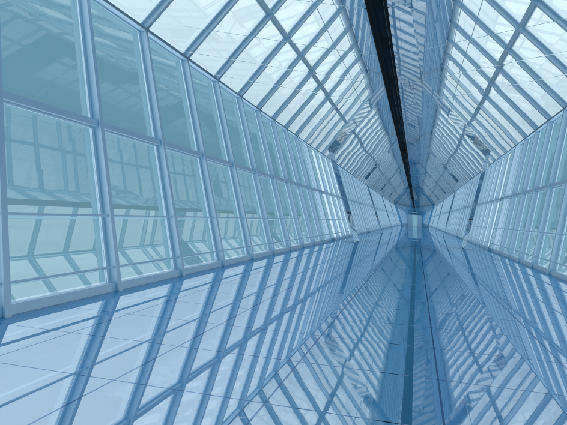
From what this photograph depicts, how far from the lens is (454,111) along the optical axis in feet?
43.0

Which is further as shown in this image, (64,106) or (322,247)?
(64,106)

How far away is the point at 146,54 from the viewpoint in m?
9.50

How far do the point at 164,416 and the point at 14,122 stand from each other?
49380 mm

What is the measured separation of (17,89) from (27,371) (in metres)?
49.6

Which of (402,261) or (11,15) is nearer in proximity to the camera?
(402,261)

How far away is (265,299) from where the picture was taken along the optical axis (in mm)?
7206

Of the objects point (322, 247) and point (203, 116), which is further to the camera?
point (203, 116)

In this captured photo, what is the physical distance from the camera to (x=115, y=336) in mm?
4837

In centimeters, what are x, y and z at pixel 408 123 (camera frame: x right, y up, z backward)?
(340, 235, -1386)

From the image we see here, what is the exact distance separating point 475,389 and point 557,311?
14.4ft

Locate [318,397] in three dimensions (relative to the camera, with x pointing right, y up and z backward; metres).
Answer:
(0.21, -1.09, -3.63)

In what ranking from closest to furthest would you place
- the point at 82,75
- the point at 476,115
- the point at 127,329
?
1. the point at 127,329
2. the point at 476,115
3. the point at 82,75

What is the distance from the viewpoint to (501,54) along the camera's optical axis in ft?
27.9

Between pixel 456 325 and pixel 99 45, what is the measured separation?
1750 inches

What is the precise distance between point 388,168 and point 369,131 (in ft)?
43.0

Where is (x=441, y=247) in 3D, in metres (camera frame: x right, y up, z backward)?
(6.93, -1.41, -23.99)

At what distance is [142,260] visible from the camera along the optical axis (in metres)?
36.0

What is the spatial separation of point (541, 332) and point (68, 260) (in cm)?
4010

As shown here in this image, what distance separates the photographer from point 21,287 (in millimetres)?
43705

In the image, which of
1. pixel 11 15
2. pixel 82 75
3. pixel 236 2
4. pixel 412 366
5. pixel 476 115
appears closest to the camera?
pixel 412 366

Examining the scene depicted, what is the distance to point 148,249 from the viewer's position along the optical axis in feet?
116

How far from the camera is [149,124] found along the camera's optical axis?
37.7 meters
